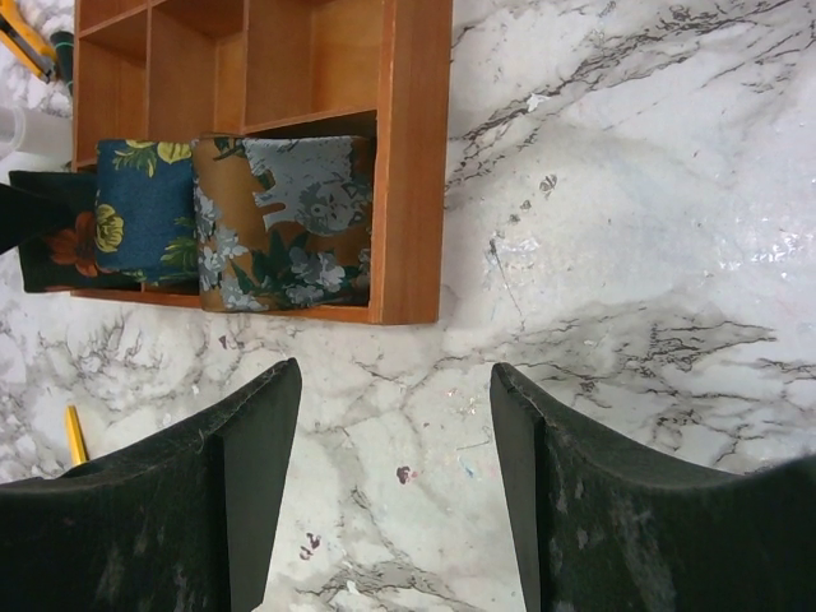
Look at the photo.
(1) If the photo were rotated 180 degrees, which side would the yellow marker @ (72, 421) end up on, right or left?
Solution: Right.
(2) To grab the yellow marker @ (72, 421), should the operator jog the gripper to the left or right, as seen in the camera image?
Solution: Left.
